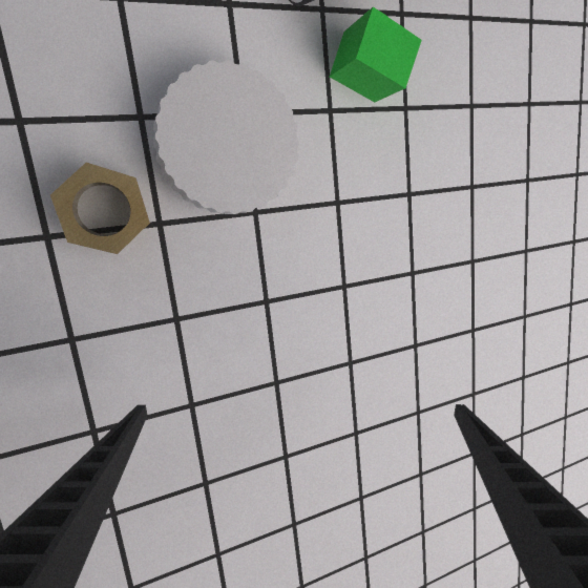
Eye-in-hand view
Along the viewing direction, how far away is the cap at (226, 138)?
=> 0.142 metres.
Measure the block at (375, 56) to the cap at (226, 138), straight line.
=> 0.062 metres.
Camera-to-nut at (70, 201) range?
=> 0.128 metres.
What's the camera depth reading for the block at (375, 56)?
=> 0.148 metres.
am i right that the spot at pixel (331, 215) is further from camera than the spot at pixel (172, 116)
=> Yes.
